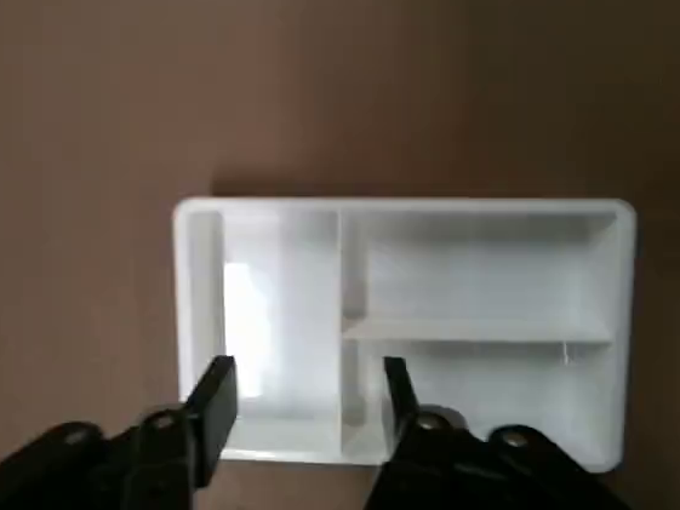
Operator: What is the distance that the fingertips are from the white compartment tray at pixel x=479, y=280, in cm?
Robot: 14.3 centimetres.
